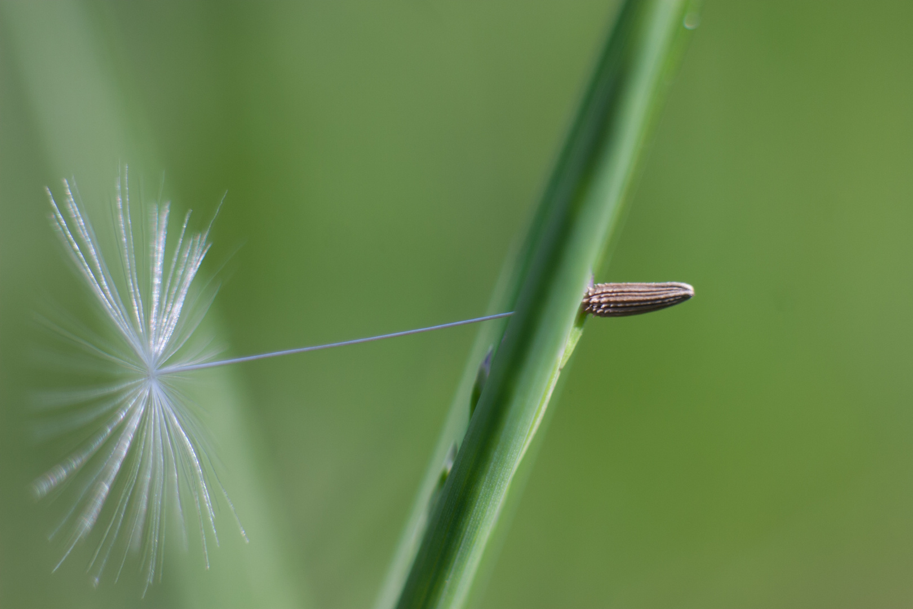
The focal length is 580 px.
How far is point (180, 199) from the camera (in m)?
0.028
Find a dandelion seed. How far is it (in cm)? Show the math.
Pixel: (151, 392)
Opposite edges: (45, 428), (689, 287)
Span in the image = sqrt((689 - 45)**2 + (428 - 287)**2) = 659 px
Physical span ~ 2.2 cm
Depth = focal length * physical span / span in the image = 580 * 2.2 / 659 = 1.9 cm
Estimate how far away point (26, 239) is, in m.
0.027
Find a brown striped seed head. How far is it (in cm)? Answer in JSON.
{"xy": [634, 298], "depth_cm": 1.5}
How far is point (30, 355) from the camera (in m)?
0.027
